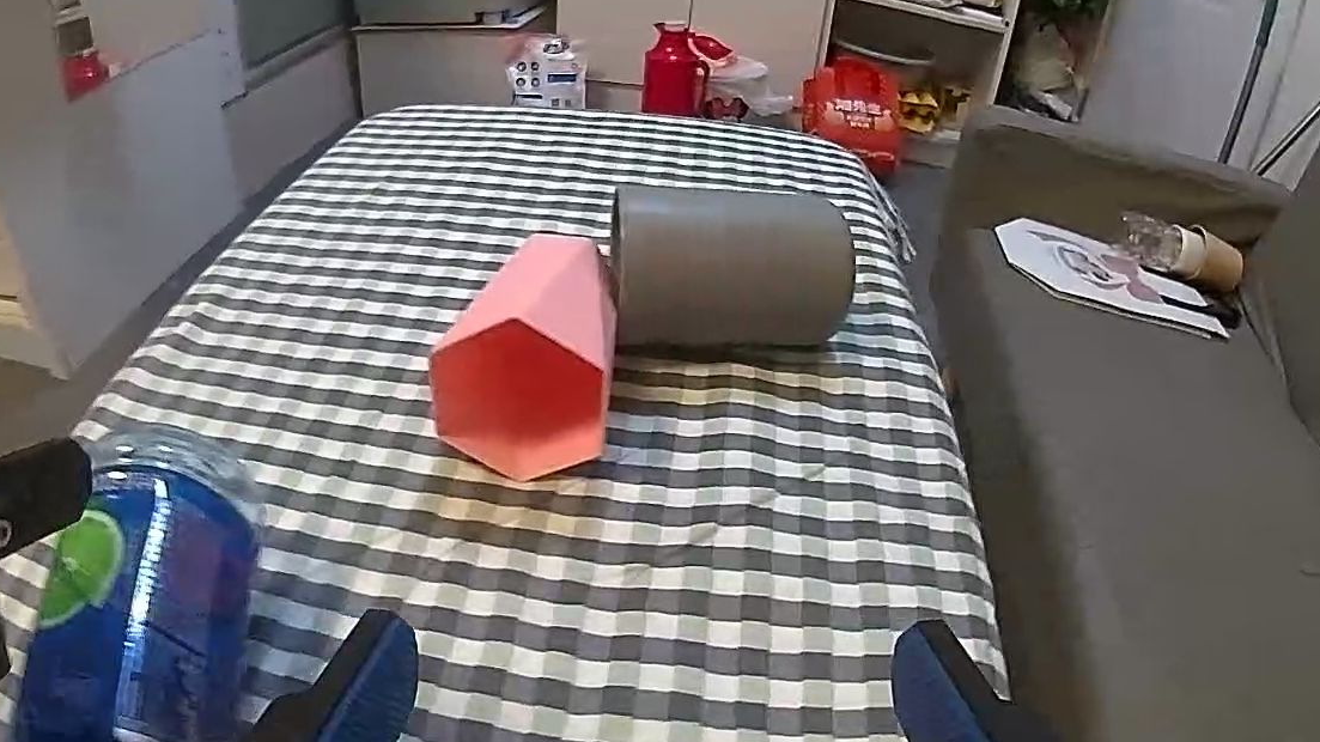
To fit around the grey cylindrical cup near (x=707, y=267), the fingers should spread 67mm.
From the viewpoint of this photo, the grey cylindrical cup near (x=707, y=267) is 296mm away.
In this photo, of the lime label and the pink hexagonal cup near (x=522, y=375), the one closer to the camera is the lime label.
